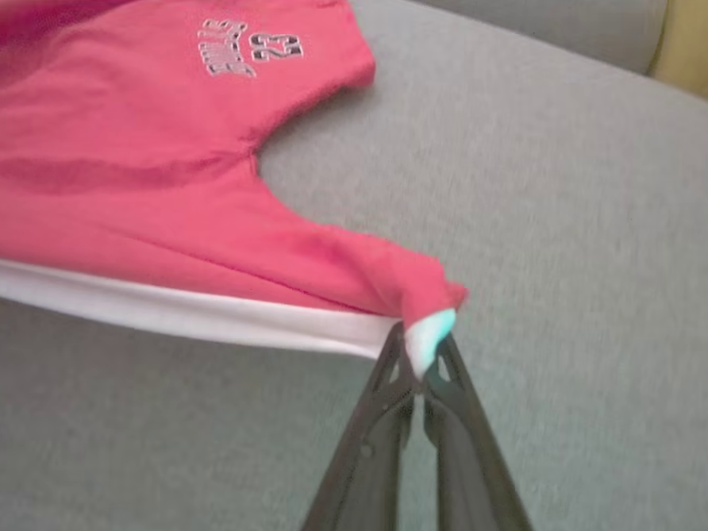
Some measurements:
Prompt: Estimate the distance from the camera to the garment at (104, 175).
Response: 8.8 inches

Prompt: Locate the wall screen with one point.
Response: wall screen not visible

